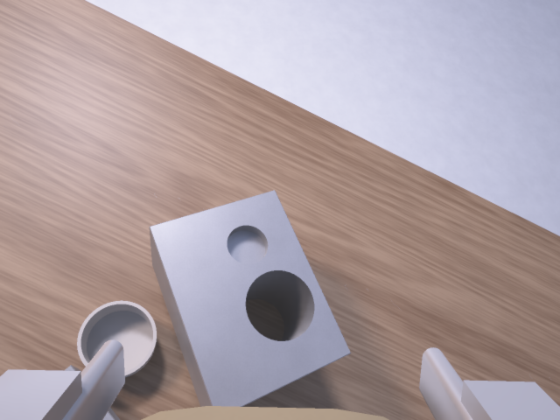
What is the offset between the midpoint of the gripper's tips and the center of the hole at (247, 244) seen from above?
approx. 8.8 centimeters

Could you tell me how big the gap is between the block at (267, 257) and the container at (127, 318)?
approx. 1.2 centimeters

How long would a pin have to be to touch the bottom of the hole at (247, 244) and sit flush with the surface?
approx. 0.9 centimeters

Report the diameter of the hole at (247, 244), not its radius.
approx. 2.7 centimeters

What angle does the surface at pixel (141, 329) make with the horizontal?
approx. 0 deg

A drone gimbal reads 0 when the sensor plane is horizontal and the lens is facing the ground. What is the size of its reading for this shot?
approx. 29 deg

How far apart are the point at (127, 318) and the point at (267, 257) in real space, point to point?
approx. 11.8 centimeters

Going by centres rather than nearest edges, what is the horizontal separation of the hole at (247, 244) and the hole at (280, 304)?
approx. 4.3 centimeters

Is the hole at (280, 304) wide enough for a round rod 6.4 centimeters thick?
no

